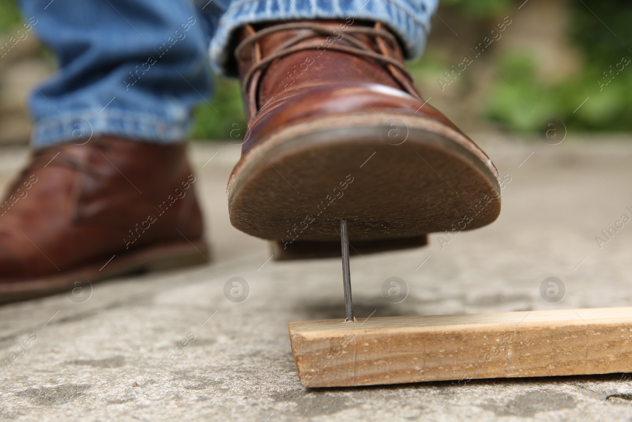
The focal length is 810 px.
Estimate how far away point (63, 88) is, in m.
0.94
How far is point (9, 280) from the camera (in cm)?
85.8
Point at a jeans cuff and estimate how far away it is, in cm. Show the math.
Position in the image: (108, 127)
Opposite edges: (33, 128), (190, 126)
Apparent span = √((190 - 33)² + (128 - 126)²) = 157 px
True span ≈ 18.0 cm
Depth = focal length × true span / apparent span = 810 × 18.0 / 157 = 92.9 cm
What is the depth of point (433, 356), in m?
0.62
